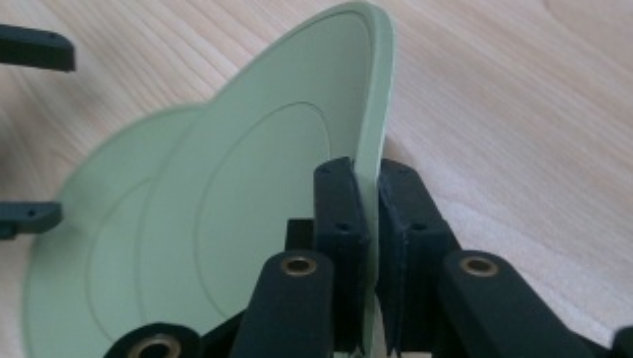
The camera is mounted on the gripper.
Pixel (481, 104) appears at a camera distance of 7.8 inches.
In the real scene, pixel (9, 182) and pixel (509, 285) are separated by 11.3 inches, point to point.
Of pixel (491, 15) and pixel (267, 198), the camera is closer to pixel (267, 198).
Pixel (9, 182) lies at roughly 10.3 inches from the camera.
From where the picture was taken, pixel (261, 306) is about 2.6 inches away.
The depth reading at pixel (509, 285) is 2.7 inches.
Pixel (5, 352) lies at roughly 8.7 inches from the camera.
